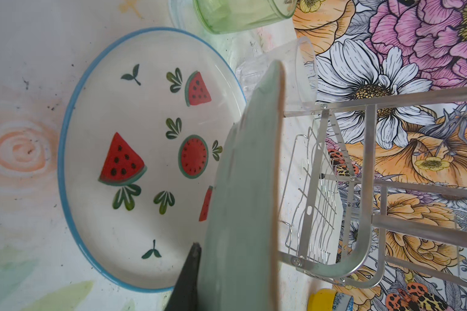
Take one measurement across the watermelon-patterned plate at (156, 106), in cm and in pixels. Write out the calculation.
Actual span ≈ 18.8 cm
Edge pixels: (105, 275), (179, 30)
Span in the image = √((179 − 105)² + (275 − 30)²) = 256 px
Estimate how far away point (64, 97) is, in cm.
14.3
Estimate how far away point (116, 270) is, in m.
0.138
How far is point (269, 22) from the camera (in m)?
0.207
